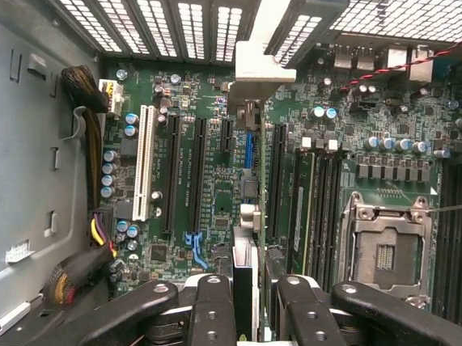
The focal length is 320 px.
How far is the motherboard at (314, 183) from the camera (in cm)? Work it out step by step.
True size ≈ 27.2 cm
Edges: (106, 174), (443, 189)
Size in the image = √((443 − 106)² + (189 − 174)²) = 337 px
Distance from the camera = focal length × true size ÷ size in the image = 320 × 27.2 ÷ 337 = 25.8 cm
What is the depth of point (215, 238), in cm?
25.1
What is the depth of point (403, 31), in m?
0.214
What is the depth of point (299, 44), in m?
0.199
